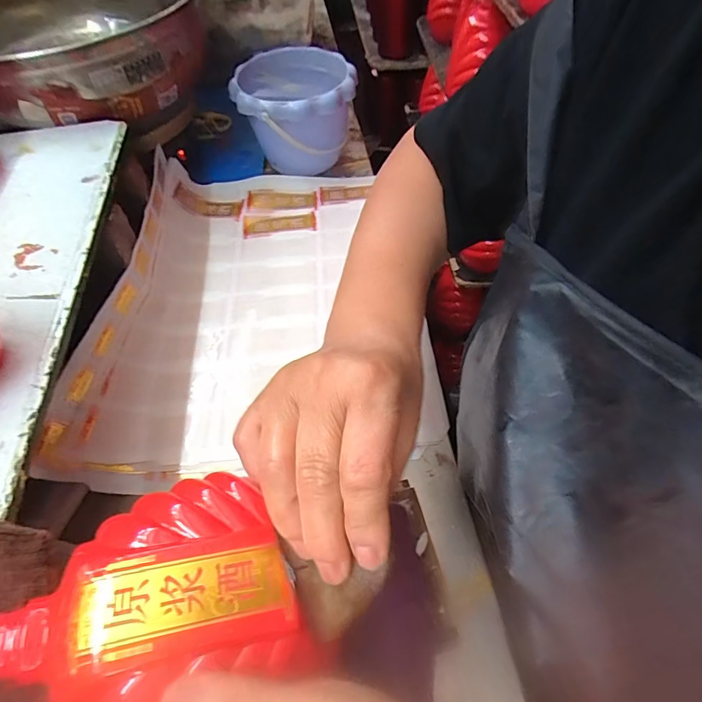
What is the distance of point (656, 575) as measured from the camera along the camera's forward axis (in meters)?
0.183

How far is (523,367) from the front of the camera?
23.6 cm

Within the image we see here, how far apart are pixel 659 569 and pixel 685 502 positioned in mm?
32

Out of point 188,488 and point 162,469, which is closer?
point 188,488

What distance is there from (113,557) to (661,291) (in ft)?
0.883

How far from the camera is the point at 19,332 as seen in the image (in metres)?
0.308

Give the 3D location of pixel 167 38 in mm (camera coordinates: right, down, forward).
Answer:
(-192, -329, 458)

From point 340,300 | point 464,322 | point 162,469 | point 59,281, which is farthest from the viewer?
point 464,322

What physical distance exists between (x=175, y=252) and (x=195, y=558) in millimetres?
395

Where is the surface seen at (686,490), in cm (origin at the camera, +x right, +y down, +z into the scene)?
(13.6, 5.6, 17.3)

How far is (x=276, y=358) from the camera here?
43.3 centimetres

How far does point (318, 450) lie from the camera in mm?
182

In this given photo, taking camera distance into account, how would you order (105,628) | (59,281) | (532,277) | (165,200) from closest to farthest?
(105,628) < (532,277) < (59,281) < (165,200)

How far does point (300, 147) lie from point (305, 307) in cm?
23.7

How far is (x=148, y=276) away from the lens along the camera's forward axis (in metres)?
0.456

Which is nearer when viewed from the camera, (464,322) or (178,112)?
(178,112)

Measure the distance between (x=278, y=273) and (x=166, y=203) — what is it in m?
0.154

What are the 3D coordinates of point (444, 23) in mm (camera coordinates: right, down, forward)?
(178, -626, 830)

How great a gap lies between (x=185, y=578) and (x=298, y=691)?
66 mm

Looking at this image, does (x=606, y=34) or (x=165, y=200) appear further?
(x=165, y=200)

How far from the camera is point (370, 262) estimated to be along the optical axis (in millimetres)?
296

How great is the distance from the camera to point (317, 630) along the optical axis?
0.193 meters

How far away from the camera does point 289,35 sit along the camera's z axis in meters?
0.818
